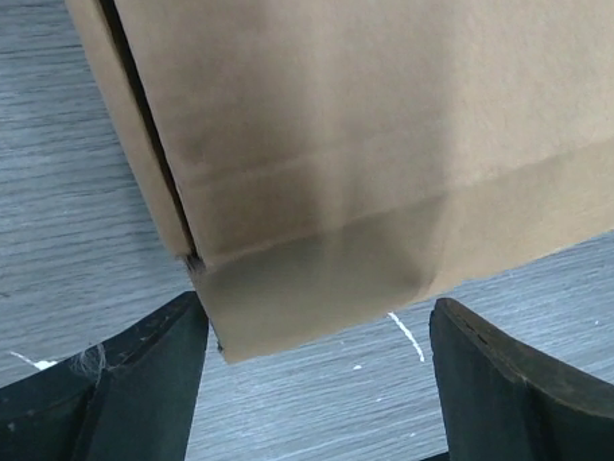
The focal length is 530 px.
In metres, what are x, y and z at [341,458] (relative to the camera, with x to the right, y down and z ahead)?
(0.016, 0.103, 0.236)

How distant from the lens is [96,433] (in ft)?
0.256

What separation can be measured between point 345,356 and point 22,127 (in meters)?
0.139

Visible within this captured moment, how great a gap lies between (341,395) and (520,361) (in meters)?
0.137

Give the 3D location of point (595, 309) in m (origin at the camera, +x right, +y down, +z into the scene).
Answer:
(0.137, 0.037, 0.245)

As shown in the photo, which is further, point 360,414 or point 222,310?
point 360,414

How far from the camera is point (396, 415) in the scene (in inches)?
9.26

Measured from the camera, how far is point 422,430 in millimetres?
244

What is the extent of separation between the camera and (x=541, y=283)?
227 millimetres

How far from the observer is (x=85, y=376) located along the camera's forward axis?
0.087m

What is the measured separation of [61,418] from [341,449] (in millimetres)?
187

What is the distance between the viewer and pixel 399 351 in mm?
219

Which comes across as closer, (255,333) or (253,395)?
(255,333)

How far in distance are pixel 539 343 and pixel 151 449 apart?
19.8 cm

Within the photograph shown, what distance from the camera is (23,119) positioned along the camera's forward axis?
145mm

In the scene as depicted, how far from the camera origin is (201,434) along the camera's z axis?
0.681ft

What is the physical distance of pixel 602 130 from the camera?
0.451 feet

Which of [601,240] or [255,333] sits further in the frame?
[601,240]

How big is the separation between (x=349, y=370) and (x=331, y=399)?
0.016 m

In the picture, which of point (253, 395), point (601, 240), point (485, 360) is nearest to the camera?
point (485, 360)

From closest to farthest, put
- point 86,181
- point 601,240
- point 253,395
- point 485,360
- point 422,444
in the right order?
point 485,360 → point 86,181 → point 253,395 → point 601,240 → point 422,444

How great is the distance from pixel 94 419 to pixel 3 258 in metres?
0.102

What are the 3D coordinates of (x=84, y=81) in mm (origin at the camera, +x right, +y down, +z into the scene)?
(-61, -40, 145)
